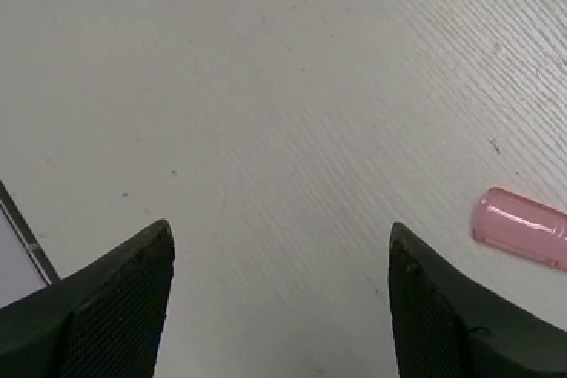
Query: What's the z-distance of the pink highlighter at (517, 225) from the camera?
Result: 28.2 cm
Query: Which way is the pink highlighter at (517, 225), left or right of the gripper jaws?
Result: right
